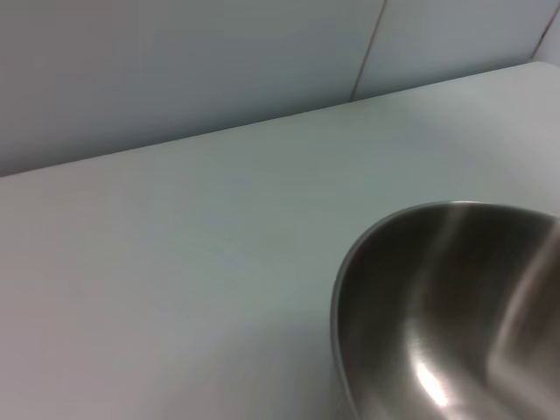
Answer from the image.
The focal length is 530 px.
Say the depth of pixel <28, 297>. 29.8 centimetres.
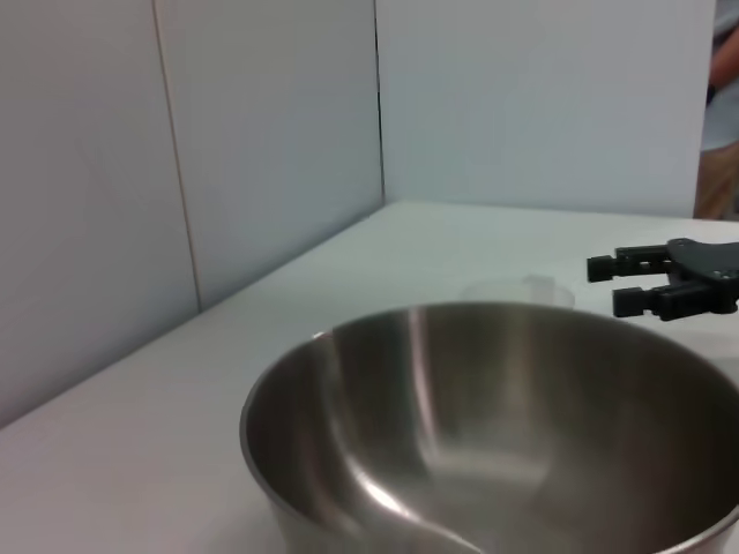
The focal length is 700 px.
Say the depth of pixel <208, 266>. 67.5 centimetres.
